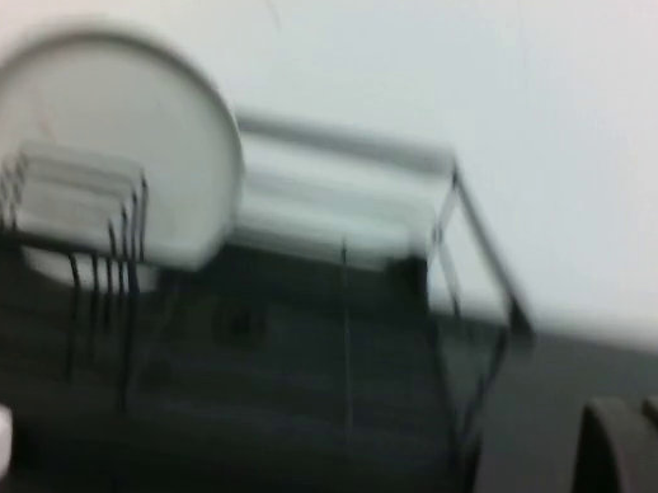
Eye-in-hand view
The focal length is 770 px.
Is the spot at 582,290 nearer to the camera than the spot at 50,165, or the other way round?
spot at 50,165
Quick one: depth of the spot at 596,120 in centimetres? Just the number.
70.5
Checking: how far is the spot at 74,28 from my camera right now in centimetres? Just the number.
53.1
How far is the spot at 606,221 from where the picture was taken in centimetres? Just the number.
75.2
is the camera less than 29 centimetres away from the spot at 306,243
no
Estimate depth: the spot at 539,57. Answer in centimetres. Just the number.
67.8
